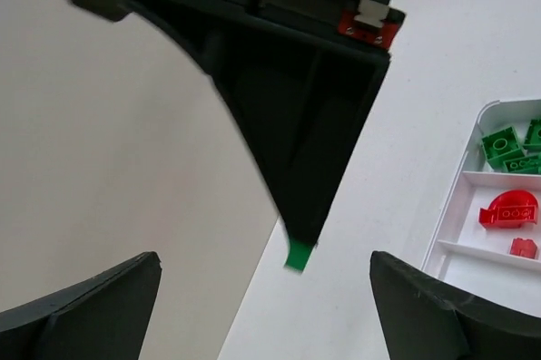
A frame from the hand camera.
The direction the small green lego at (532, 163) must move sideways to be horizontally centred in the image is left.
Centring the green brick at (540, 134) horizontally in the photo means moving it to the left.
